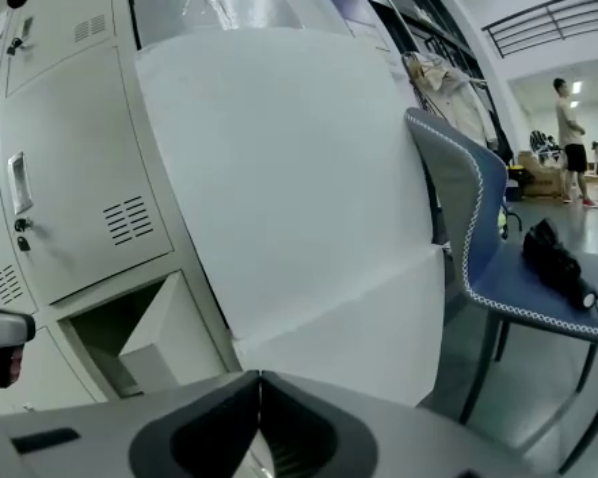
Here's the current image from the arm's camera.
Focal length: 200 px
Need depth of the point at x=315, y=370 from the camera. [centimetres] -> 32 centimetres
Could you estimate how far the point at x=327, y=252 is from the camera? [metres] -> 0.35 metres
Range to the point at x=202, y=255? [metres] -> 0.27 metres
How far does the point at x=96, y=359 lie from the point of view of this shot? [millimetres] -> 236 millimetres
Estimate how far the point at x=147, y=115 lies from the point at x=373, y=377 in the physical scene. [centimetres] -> 66 centimetres
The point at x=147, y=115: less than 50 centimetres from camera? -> yes
